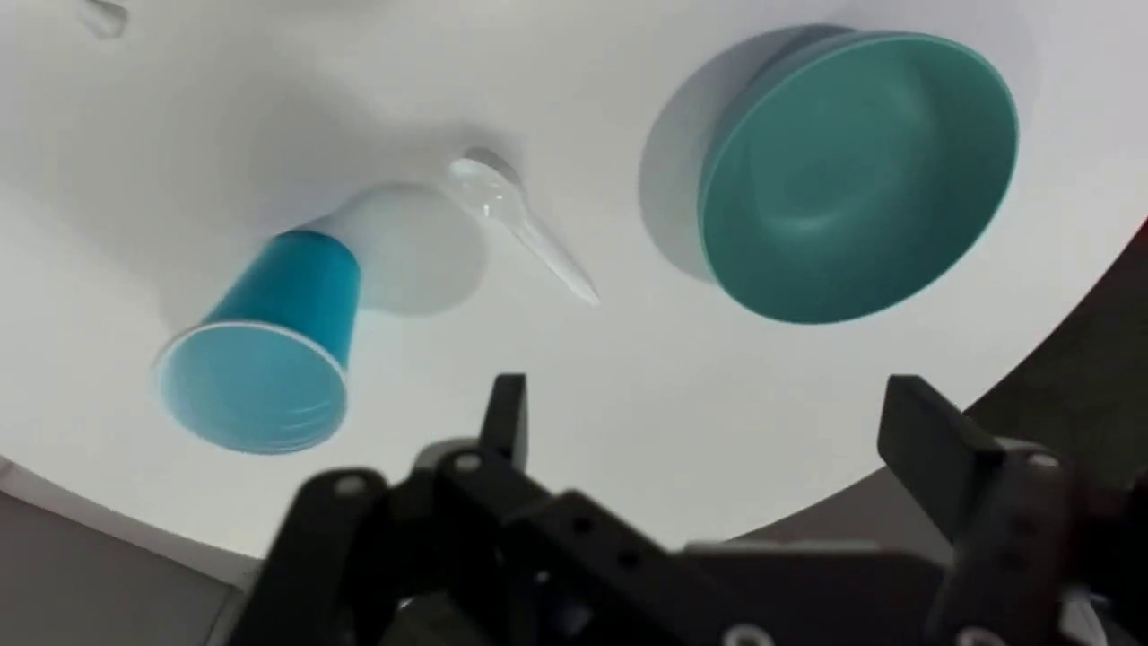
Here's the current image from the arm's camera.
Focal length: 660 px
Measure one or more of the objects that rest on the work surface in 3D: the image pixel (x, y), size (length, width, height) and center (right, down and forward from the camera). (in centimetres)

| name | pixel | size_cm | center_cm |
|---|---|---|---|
| blue cup | [265, 371] | [8.3, 7.4, 12.8] | [-16.1, -0.4, 37.2] |
| teal bowl | [856, 170] | [16.3, 15.9, 5.4] | [15.5, -8.5, 38.3] |

